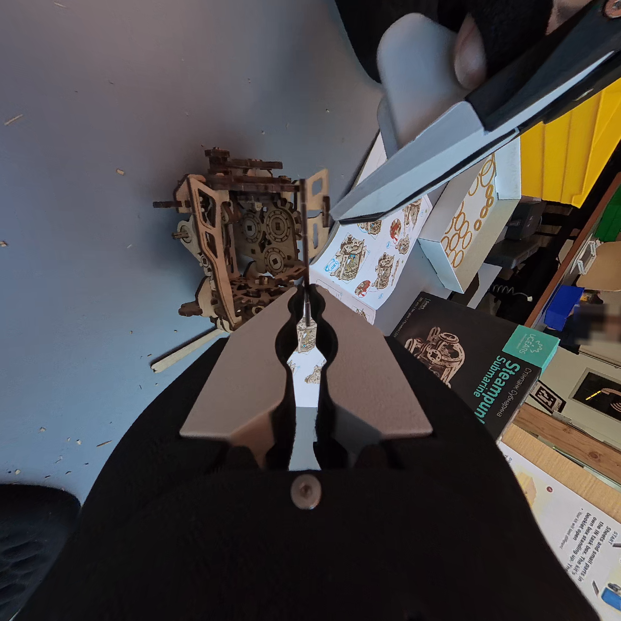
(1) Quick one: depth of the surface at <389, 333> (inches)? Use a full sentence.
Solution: The camera is separated from the surface at <389, 333> by 15.8 inches.
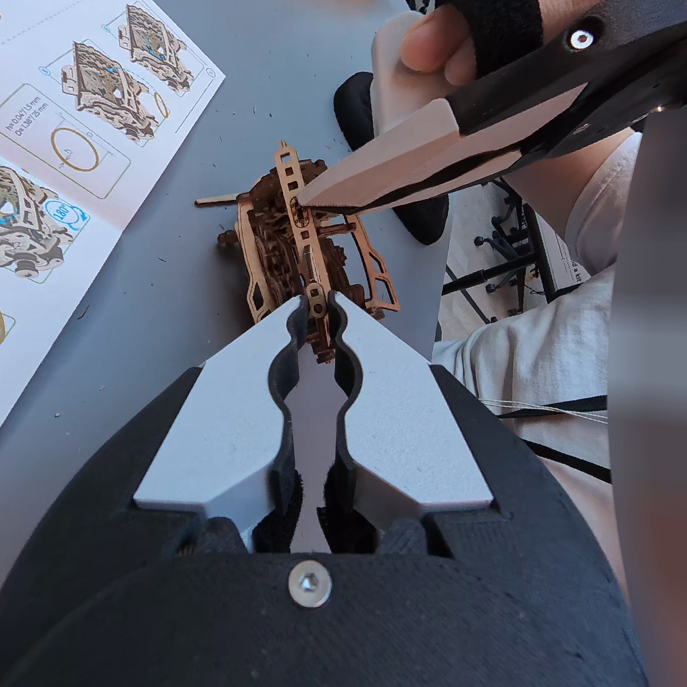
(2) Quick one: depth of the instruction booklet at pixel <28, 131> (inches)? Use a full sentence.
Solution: The camera is separated from the instruction booklet at pixel <28, 131> by 5.4 inches.
